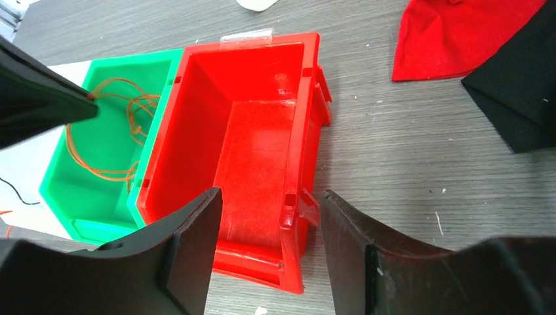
Q: If you had to point to where the green plastic bin @ (86,199) isn't, would you point right or left of centre?
[A] right [B] left
A: [A]
Q: With the gripper at the image centre, which of its sides is more likely to bump the green plastic bin @ (86,199), left or right?
[A] right [B] left
A: [B]
